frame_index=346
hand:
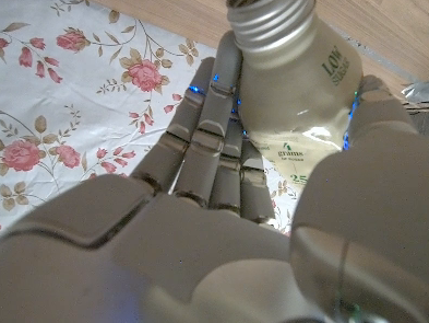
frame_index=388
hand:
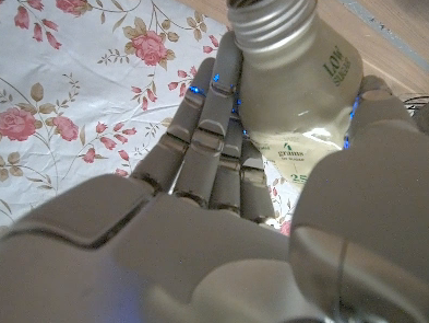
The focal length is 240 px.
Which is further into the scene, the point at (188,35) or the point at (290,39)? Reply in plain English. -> The point at (188,35) lies farther out.
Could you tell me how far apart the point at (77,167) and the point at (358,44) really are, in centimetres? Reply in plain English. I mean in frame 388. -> My estimate is 53cm.
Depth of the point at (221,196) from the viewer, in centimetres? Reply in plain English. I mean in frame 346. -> Around 12cm.
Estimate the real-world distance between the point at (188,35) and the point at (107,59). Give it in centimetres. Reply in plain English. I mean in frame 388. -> 16cm
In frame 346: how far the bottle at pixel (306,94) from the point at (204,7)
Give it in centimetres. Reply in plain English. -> Somewhere around 30cm.
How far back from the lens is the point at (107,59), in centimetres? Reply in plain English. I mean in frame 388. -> Roughly 43cm.
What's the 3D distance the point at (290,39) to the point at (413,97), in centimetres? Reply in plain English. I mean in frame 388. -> About 73cm.
